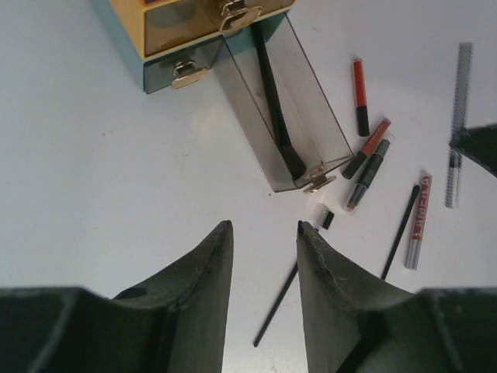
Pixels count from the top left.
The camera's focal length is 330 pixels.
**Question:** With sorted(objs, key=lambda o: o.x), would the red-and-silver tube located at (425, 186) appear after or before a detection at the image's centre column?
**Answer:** after

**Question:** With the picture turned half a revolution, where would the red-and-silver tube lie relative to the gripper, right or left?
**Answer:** left

